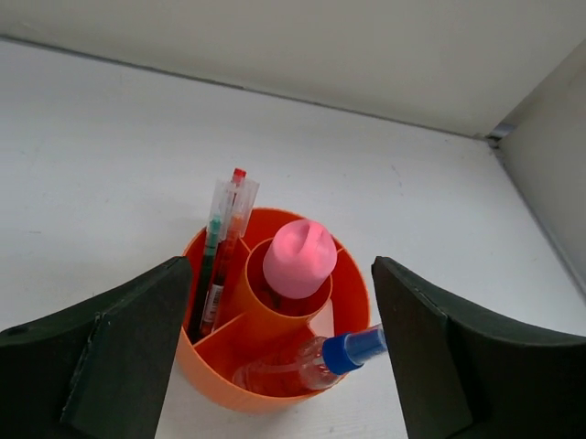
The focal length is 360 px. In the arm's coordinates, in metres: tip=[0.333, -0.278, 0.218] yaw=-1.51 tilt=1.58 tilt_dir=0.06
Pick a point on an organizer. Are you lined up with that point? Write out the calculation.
Organizer: pixel (251, 331)
Where the gripper would land if it went straight down: (205, 388)
Error right in the image ≈ 0.015 m
Error up in the image ≈ 0.017 m
Image right, in the arm's axes = (cos(yaw), sin(yaw)) = (cos(-1.51), sin(-1.51)) = (0.061, -0.998)
Image up, in the arm's axes = (-sin(yaw), cos(yaw)) = (0.998, 0.061)
Move = error right × image right + error up × image up = 0.015 × (0.061, -0.998) + 0.017 × (0.998, 0.061) = (0.018, -0.014) m
New position = tip + move = (0.333, -0.278) + (0.018, -0.014) = (0.351, -0.292) m
Distance to move = √(0.018² + (-0.014)²) = 0.023 m
Lined up (within 0.02 m)? 0.023 ≥ 0.02, so no
